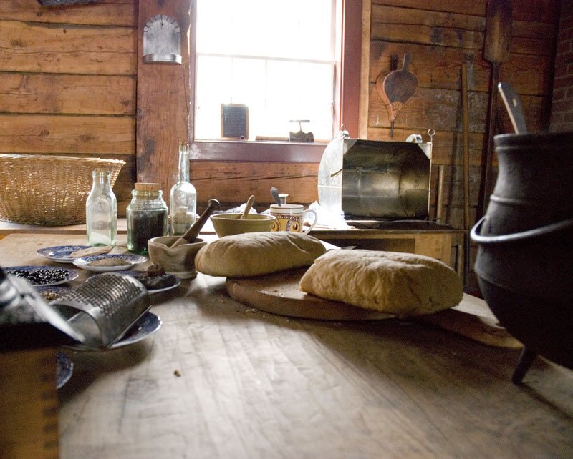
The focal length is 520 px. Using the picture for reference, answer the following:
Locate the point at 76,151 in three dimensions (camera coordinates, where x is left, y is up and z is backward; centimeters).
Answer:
(139, 52, -342)

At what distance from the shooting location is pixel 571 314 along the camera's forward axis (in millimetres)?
546

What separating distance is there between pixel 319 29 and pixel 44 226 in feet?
7.90

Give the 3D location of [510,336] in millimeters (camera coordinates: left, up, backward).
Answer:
(-360, -172, -830)

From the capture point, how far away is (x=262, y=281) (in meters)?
1.16

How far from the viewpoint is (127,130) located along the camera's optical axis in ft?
11.3

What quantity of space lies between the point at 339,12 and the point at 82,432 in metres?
3.70

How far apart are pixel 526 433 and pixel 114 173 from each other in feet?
8.79

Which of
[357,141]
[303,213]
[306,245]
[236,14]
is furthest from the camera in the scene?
[236,14]

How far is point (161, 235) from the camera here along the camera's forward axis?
1685mm

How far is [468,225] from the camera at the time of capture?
155 inches

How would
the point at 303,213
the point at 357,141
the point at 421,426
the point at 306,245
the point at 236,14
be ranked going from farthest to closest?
the point at 236,14 > the point at 357,141 > the point at 303,213 > the point at 306,245 > the point at 421,426

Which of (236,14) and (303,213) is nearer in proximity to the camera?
(303,213)

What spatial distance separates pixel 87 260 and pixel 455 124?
326 centimetres

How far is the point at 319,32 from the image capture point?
385 cm

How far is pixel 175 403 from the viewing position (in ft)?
2.04

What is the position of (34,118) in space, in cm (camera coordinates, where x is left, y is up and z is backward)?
(164, 72, -335)

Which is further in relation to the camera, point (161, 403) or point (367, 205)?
point (367, 205)

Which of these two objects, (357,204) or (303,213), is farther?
(357,204)

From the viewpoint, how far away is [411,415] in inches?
23.7

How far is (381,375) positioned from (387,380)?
18mm

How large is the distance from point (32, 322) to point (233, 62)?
3492 millimetres

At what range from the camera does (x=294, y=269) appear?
1.31 m
